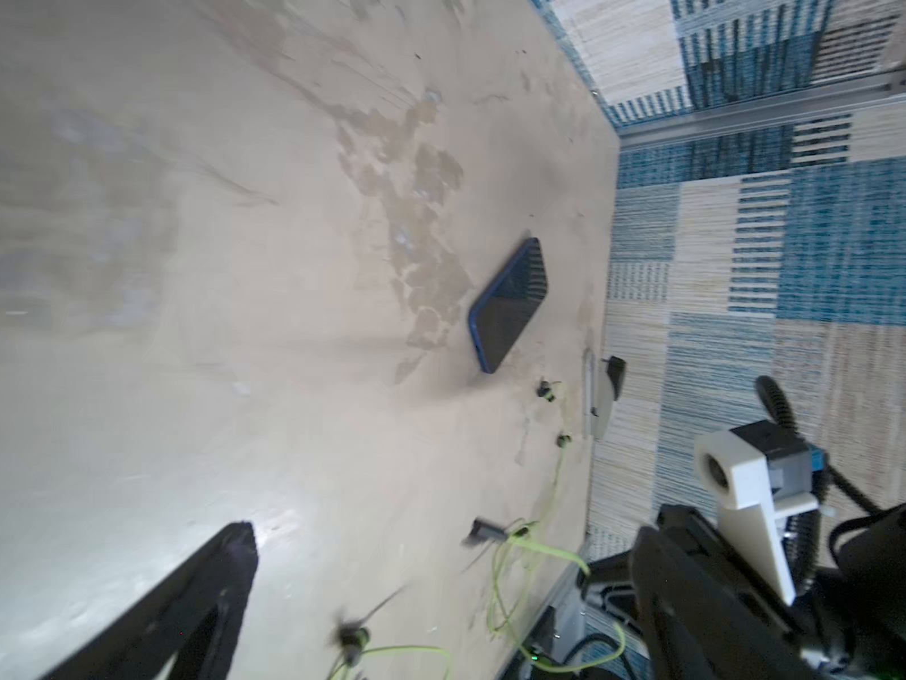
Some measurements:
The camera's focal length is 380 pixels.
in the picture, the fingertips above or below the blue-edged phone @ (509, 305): below
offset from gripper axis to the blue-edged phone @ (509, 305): right by 0.059 m, down by 0.062 m
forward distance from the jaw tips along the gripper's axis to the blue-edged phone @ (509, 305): 0.283 m
